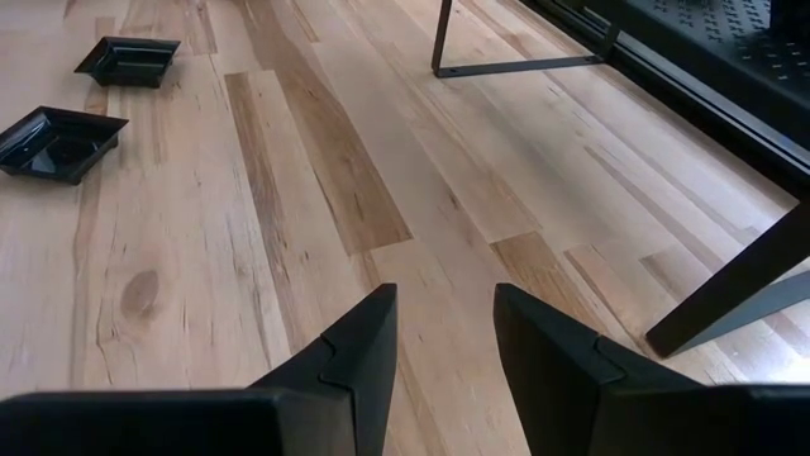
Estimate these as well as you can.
To be in line with the small square plate located at <128, 61>, the fingertips should slide 26 cm left.
The approach-axis offset between the TCP and the small square plate located at <128, 61> is 28 cm.
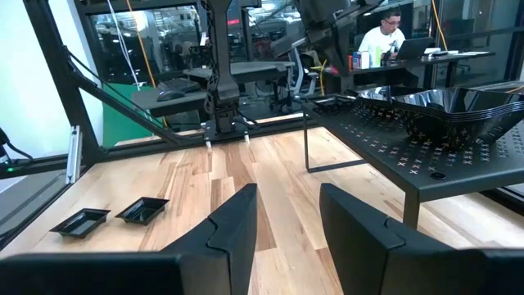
To be in line with the small square plate located at <144, 209>, the fingertips should slide 22 cm left.
The approach-axis offset between the TCP and the small square plate located at <144, 209> is 29 cm.
